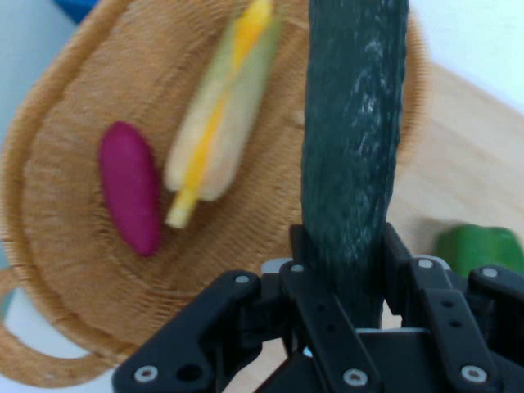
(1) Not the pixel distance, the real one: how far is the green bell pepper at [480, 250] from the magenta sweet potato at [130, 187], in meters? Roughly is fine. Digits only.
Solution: 0.26
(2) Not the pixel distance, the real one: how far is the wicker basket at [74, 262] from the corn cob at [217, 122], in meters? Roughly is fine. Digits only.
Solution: 0.17
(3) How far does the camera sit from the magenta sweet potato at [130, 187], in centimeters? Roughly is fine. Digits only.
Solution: 39
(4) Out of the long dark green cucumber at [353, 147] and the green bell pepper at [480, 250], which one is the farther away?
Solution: green bell pepper
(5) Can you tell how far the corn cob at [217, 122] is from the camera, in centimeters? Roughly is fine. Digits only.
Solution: 37
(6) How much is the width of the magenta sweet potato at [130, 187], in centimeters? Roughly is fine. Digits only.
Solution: 5
